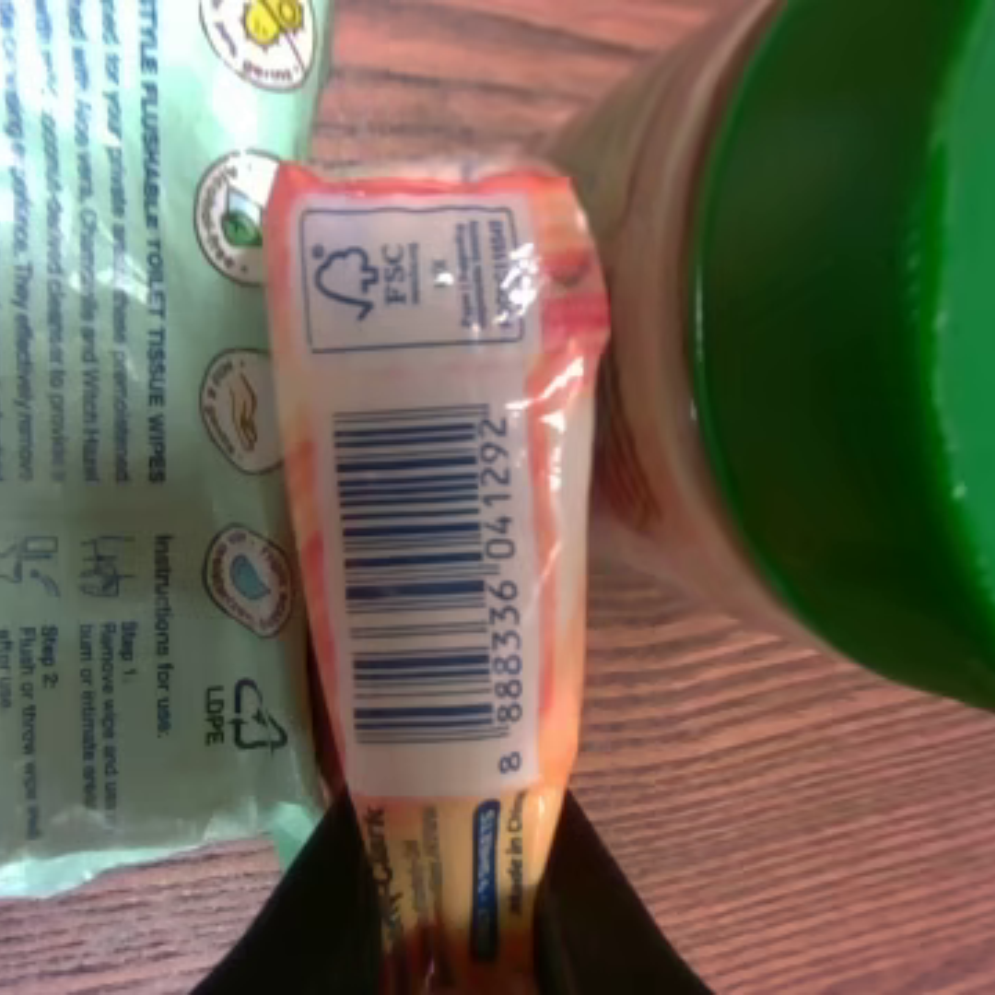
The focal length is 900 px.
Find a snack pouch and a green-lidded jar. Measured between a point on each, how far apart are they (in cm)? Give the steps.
Snack pouch: at (438, 294), depth: about 6.4 cm
Green-lidded jar: at (979, 219), depth: about 4.6 cm
Difference in the image plane: about 2.9 cm
Depth difference = 6.4 - 4.6 = 1.8 cm
Total distance = sqrt(difference in the image plane^2 + depth difference^2) = sqrt(2.9^2 + 1.8^2) = 3.4 cm
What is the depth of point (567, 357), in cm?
6.6
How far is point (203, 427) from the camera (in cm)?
9.3
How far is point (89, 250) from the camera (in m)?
0.086
